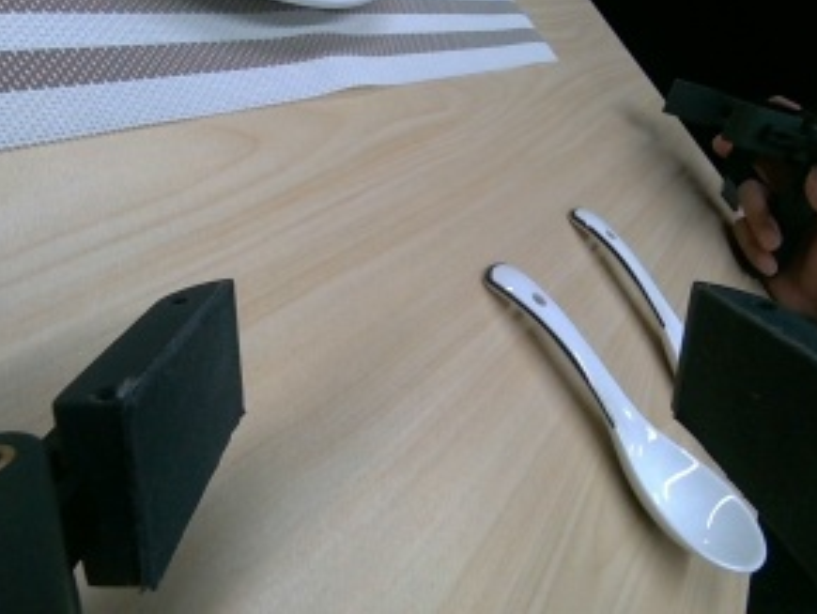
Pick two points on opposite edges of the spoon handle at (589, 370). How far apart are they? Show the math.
Actual span ~ 7.7 cm
Edges: (499, 266), (641, 430)
Span in the image = sqrt((641 - 499)**2 + (430 - 266)**2) = 217 px
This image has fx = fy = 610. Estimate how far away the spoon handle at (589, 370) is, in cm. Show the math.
Distance from the camera = focal length * actual span / span in the image = 610 * 7.7 / 217 = 21.6 cm
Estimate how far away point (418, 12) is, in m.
0.30
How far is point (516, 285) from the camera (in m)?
0.22
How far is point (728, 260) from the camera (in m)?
0.42
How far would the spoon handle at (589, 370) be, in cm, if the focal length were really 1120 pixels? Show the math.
Distance from the camera = focal length * actual span / span in the image = 1120 * 7.7 / 217 = 39.7 cm
